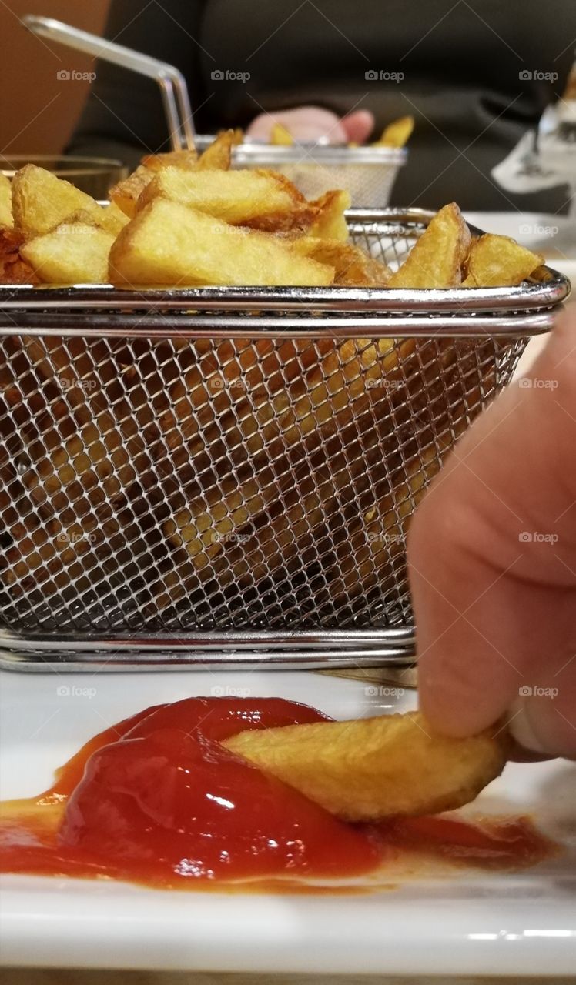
deeper object, the basket wire handle vs the wire fry basket at (326, 168) ... The wire fry basket.
measured depth of the golden french fry at (376, 764) ... 28.5 cm.
distance the golden french fry at (376, 764) to the wire fry basket at (326, 168) ... 37.3 cm.
